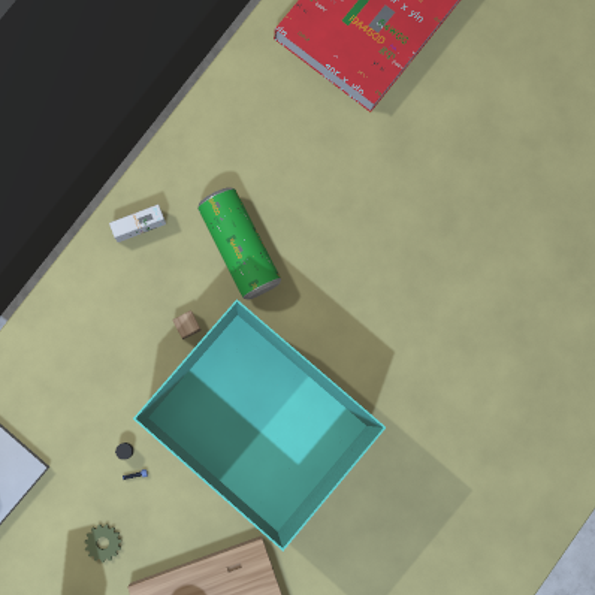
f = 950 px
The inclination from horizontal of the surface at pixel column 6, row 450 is 0°.
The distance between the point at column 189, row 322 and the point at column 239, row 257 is 10.1 centimetres.
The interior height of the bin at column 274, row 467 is 14.3 centimetres.
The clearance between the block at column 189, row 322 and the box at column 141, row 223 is 11.7 centimetres.
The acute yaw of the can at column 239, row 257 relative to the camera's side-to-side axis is 63°.
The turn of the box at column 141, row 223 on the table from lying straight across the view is 22°.
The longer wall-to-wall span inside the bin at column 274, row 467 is 21.0 centimetres.
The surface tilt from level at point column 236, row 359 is 0°.
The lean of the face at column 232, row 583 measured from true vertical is 90°.
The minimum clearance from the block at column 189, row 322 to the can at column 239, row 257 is 6.3 centimetres.
